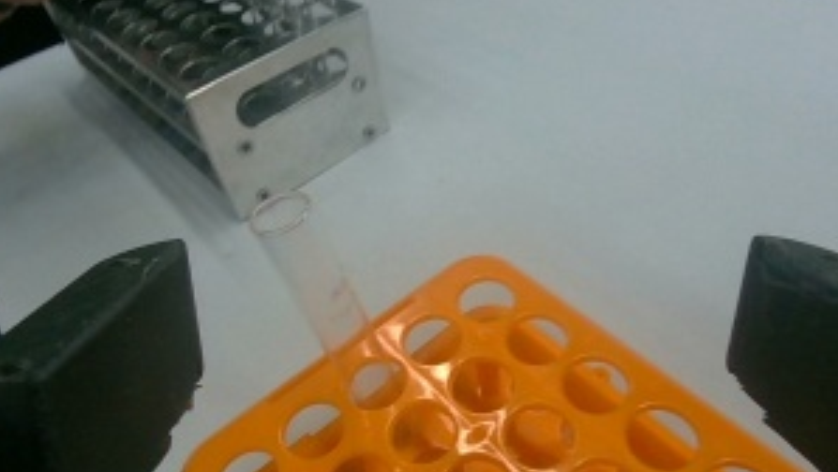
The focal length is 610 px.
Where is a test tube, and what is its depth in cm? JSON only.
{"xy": [282, 223], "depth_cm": 13.4}
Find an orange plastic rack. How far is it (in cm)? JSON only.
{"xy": [482, 467], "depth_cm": 16.3}
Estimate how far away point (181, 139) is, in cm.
31.3
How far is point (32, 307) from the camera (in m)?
0.295
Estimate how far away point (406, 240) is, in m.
0.290
